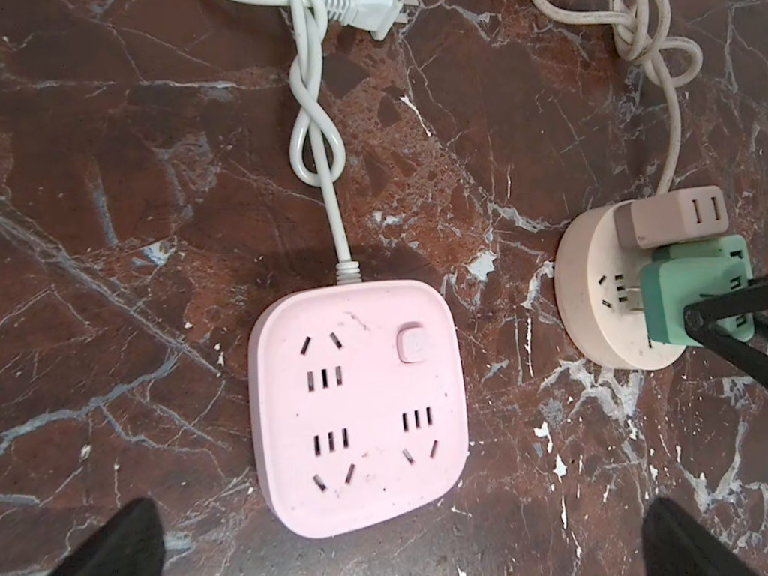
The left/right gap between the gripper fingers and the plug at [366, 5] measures 1.7cm left.
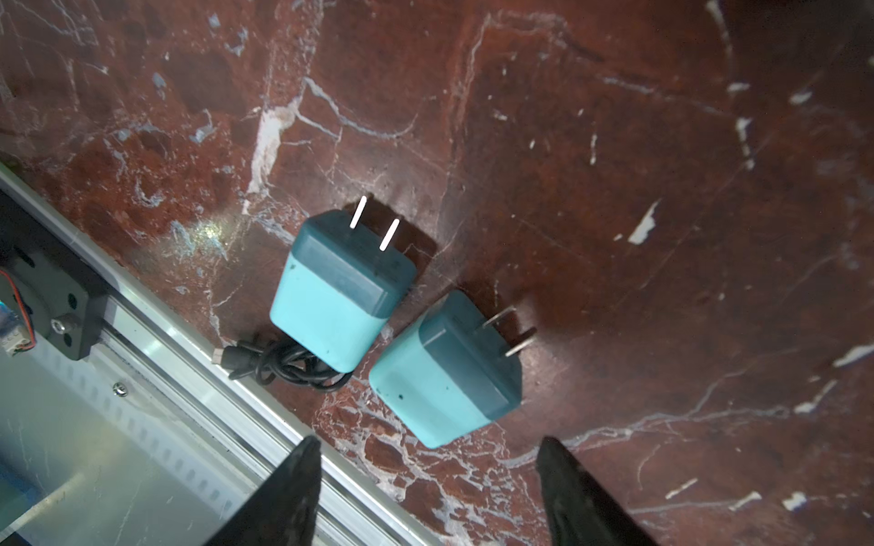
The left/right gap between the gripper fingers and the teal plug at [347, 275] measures 2.5cm left.
